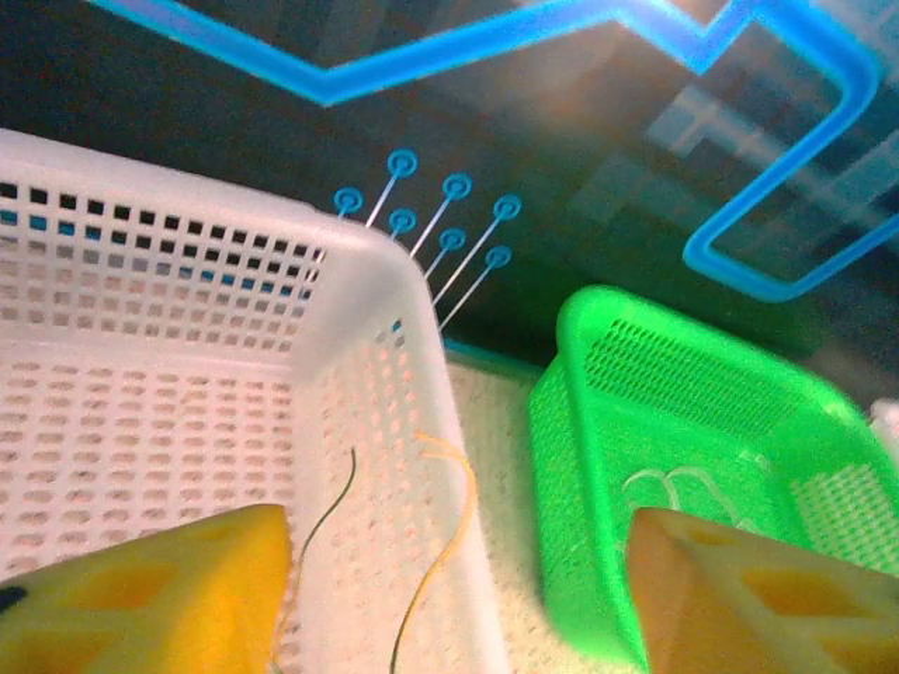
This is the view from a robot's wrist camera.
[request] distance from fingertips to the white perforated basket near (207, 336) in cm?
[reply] 26 centimeters
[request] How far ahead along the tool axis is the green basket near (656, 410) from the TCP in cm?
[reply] 35 centimeters
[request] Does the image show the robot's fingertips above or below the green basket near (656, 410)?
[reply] below
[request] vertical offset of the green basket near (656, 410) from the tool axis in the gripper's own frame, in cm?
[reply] down: 21 centimeters
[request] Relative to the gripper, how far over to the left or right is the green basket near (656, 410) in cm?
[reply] right: 18 centimeters
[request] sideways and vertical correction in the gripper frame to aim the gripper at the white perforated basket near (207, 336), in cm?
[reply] left: 14 centimeters / down: 7 centimeters
